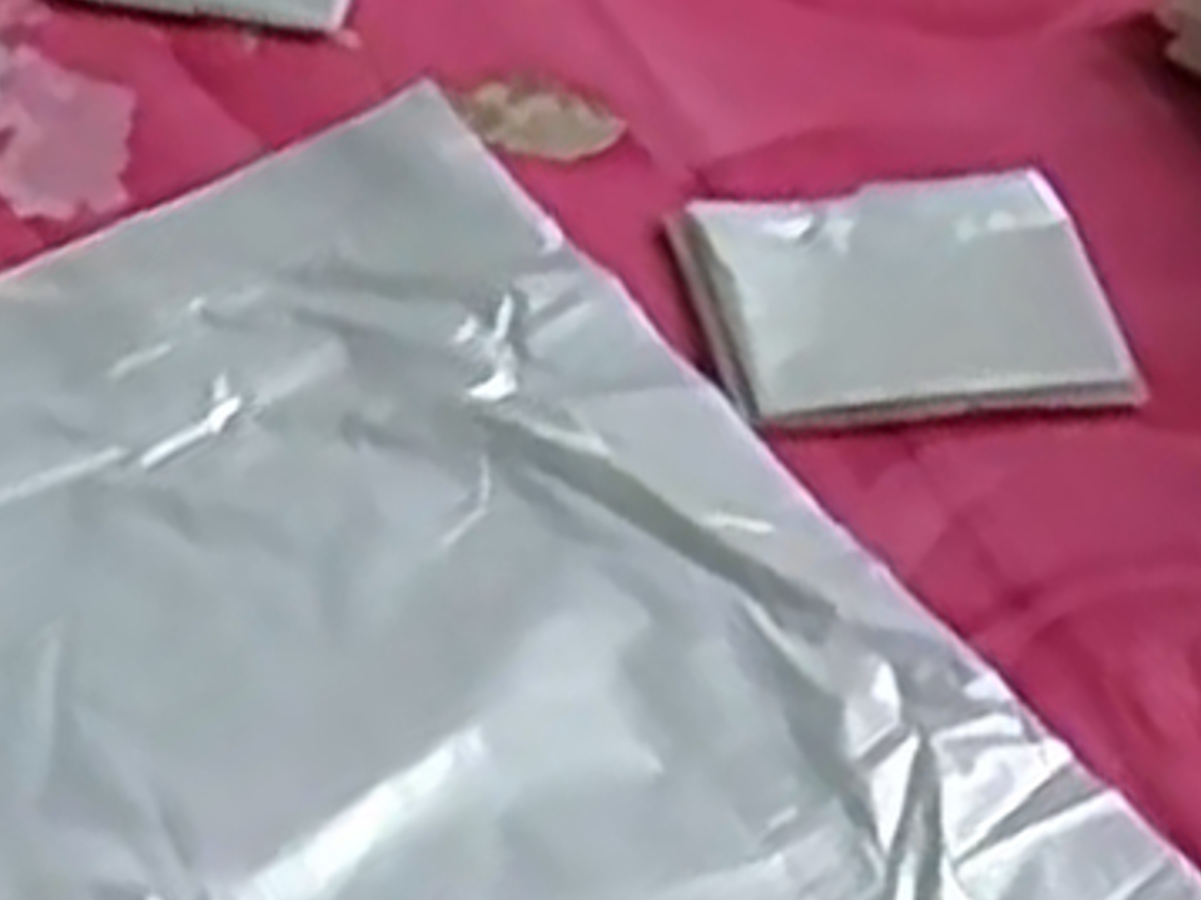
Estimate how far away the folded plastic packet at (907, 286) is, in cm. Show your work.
Endpoints: (696, 320), (1102, 289)
Actual size ≈ 8.4 cm
Size in pixels = sqrt((1102 - 696)^2 + (320 - 289)^2) = 407 px
Focal length ≈ 2590 px
Depth = focal length * actual size / size in pixels = 2590 * 8.4 / 407 = 53.5 cm
